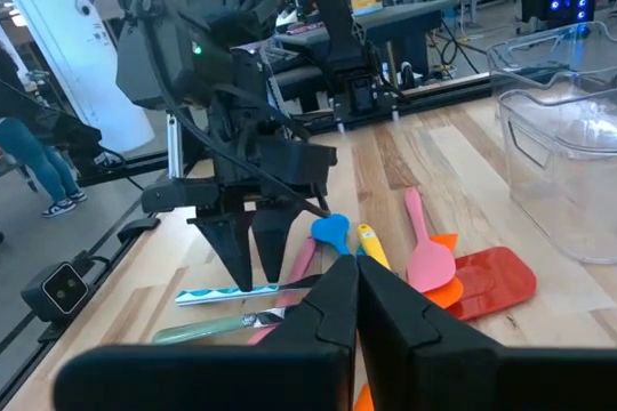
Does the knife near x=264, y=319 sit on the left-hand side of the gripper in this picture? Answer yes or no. Yes.
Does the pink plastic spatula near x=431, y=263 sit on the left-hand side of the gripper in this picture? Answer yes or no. No.
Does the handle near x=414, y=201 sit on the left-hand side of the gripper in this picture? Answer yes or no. No.
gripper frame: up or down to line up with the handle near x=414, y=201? Down.
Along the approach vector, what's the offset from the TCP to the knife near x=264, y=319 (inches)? Approximately 6.7 in.
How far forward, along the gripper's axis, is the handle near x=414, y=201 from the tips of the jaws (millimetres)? Approximately 312 mm.
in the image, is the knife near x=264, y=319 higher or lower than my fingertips Lower.
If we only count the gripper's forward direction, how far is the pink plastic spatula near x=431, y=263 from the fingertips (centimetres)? Approximately 17.3 cm.
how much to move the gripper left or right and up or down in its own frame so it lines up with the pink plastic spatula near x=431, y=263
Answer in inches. 3.0 in right; 3.6 in down.
